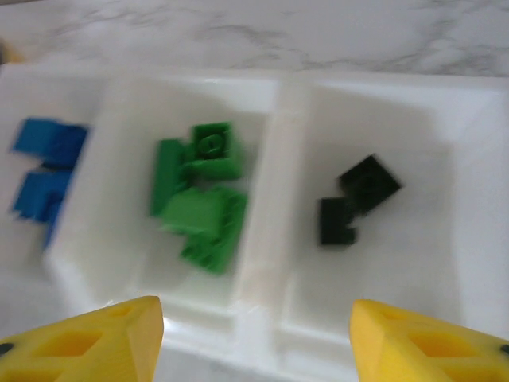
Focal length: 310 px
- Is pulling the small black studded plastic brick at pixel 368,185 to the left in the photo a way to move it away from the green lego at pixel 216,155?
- No.
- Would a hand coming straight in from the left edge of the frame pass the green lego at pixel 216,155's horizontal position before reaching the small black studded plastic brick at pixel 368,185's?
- Yes.
